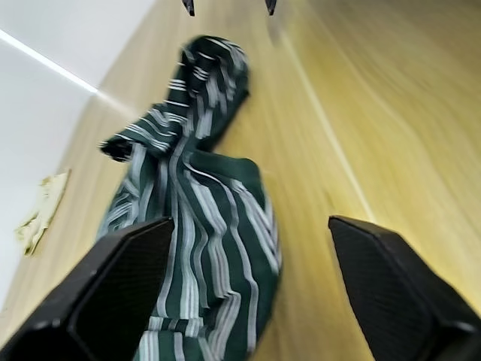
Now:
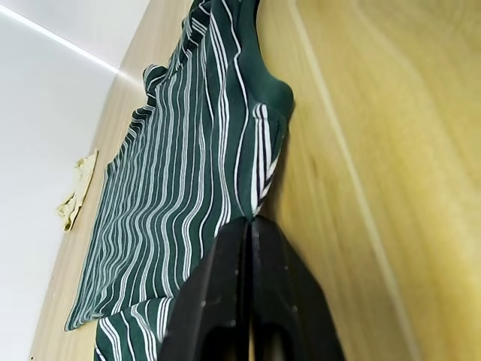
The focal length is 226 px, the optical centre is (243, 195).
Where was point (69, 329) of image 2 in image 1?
out of view
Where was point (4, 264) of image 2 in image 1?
out of view
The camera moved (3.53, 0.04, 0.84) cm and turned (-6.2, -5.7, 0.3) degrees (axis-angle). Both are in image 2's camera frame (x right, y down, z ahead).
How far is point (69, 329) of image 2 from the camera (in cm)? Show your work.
Same point in image 1: out of view, so can't triangulate
Depth by eye ~ 30.9 cm
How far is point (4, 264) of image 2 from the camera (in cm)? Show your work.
Same point in image 1: out of view, so can't triangulate
Depth by eye ~ 56.3 cm
